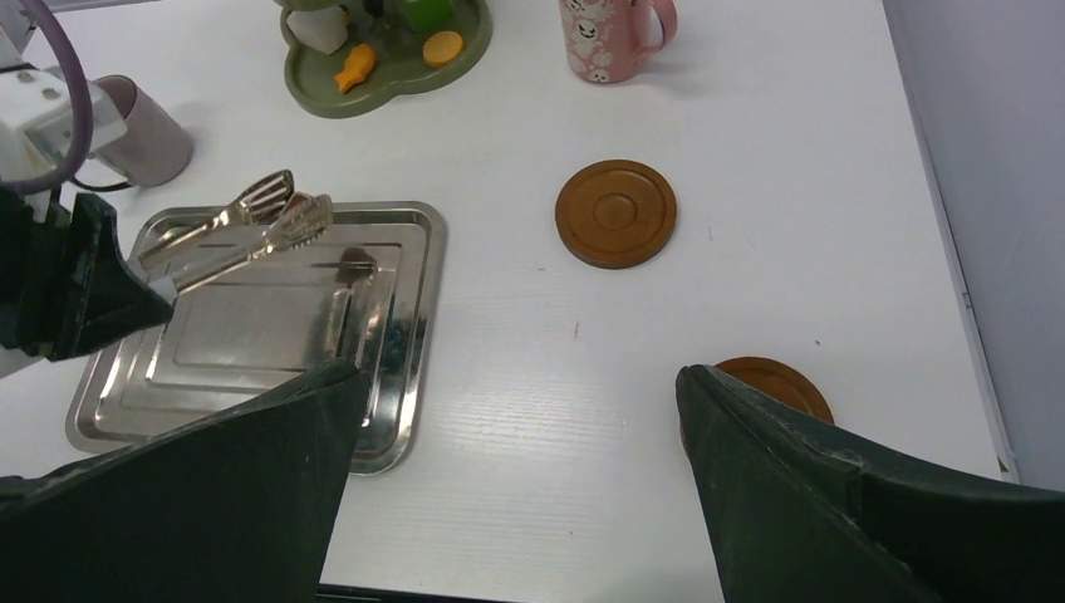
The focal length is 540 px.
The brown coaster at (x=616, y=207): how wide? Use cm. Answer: 10.8cm
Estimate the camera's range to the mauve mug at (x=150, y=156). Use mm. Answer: 582mm
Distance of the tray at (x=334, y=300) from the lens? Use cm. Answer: 51.5cm
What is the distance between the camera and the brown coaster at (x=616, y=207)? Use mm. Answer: 494mm
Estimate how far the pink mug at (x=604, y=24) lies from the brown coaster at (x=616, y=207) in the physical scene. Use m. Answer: 0.165m
